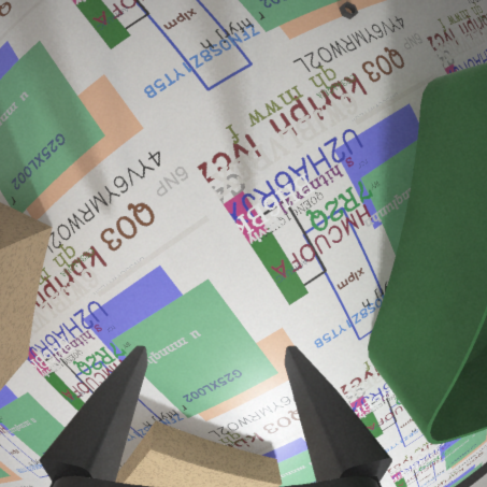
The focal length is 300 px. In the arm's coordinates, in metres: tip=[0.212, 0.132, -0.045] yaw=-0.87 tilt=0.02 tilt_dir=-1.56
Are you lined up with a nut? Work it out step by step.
Nut: at (351, 8)
Where the gripper would land: (214, 312)
Offset right in the image: about 0.081 m
Offset up in the image: about 0.189 m
Image right, in the arm's axes = (cos(yaw), sin(yaw)) = (cos(-0.87), sin(-0.87)) = (0.645, -0.764)
Image up, in the arm's axes = (-sin(yaw), cos(yaw)) = (0.764, 0.645)
Move = offset right * image right + offset up * image up = 0.081 * (0.645, -0.764) + 0.189 * (0.764, 0.645) = (0.197, 0.060) m
Target = tip + move = (0.212, 0.132) + (0.197, 0.060) = (0.409, 0.192) m
Length of the move = sqrt(0.197^2 + 0.060^2) = 0.206 m
Lined up (within 0.02 m)? 0.206 >= 0.02, so no
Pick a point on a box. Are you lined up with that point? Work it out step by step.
Box: at (195, 463)
Where the gripper would land: (214, 312)
Offset right in the image: about -0.015 m
Offset up in the image: about -0.111 m
Image right, in the arm's axes = (cos(yaw), sin(yaw)) = (cos(-0.87), sin(-0.87)) = (0.645, -0.764)
Image up, in the arm's axes = (-sin(yaw), cos(yaw)) = (0.764, 0.645)
Move = offset right * image right + offset up * image up = -0.015 * (0.645, -0.764) + (-0.111) * (0.764, 0.645) = (-0.094, -0.060) m
Target = tip + move = (0.212, 0.132) + (-0.094, -0.060) = (0.118, 0.072) m
Length of the move = sqrt((-0.094)^2 + (-0.060)^2) = 0.112 m
Lined up (within 0.02 m)? 0.112 >= 0.02, so no
